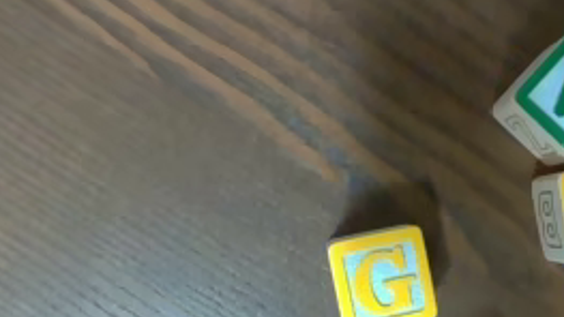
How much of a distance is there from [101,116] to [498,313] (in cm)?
15.6

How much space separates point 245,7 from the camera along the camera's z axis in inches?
10.00

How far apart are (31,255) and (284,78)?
0.108m

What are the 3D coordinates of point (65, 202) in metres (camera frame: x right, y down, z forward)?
(-0.074, 0.016, 0.252)

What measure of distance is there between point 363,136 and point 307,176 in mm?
24

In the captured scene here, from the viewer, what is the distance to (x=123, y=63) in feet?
0.836

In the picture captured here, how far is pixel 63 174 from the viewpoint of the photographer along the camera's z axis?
0.252 metres

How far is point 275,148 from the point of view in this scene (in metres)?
0.249

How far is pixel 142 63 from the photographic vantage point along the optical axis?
25.4 cm

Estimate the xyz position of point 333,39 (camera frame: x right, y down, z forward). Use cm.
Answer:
(1.9, -4.2, 25.1)

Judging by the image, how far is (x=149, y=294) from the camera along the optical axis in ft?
0.811

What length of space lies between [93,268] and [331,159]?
3.60 inches

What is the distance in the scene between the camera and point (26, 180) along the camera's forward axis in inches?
9.96

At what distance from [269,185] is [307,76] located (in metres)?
0.041

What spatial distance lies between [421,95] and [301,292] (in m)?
0.082

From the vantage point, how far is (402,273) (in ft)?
0.698

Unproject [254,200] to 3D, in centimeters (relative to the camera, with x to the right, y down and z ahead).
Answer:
(-0.9, 1.5, 24.8)

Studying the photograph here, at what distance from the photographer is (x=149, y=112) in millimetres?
253
